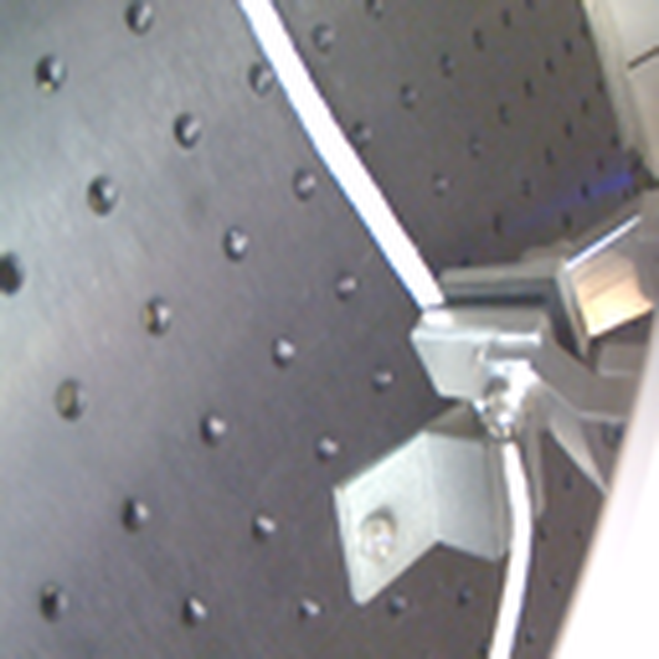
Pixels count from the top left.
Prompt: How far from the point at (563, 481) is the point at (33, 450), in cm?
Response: 20.4 centimetres

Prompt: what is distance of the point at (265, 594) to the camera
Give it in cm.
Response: 13.5 centimetres

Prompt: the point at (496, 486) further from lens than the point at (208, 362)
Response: yes

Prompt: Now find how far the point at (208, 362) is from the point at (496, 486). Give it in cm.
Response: 8.5 centimetres

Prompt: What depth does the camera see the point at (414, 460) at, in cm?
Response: 16.4 centimetres

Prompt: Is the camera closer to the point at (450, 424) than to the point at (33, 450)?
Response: no

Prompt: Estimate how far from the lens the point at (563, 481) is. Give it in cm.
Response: 22.0 centimetres

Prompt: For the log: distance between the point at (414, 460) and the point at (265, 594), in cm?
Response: 5.6 centimetres

